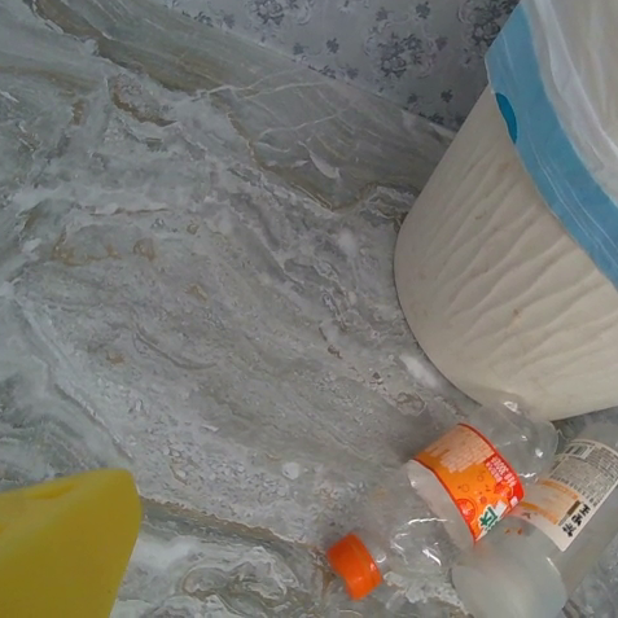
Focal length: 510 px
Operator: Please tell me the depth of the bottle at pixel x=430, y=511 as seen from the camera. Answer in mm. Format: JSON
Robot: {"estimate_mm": 283}
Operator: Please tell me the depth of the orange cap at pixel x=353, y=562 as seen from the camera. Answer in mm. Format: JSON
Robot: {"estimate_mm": 265}
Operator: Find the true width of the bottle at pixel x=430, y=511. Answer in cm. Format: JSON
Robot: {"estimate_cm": 6}
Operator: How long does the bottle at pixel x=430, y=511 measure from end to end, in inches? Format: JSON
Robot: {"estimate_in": 6}
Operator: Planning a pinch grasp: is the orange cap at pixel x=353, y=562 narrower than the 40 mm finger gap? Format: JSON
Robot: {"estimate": true}
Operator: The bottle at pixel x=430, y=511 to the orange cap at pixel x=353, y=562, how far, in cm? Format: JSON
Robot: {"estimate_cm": 5}
